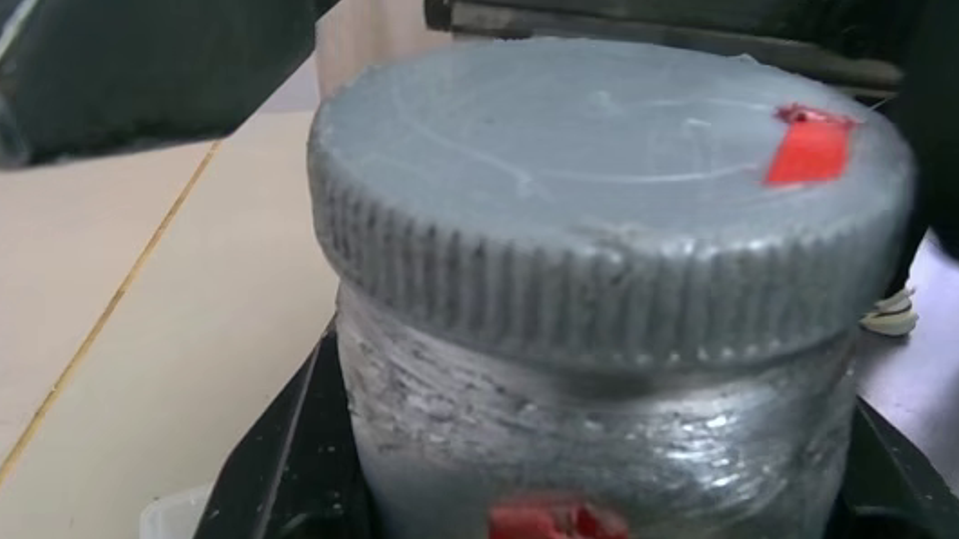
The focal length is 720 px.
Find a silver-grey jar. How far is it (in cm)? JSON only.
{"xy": [512, 353], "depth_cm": 5.1}
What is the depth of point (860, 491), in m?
0.06
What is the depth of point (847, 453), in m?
0.06
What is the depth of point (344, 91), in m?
0.06
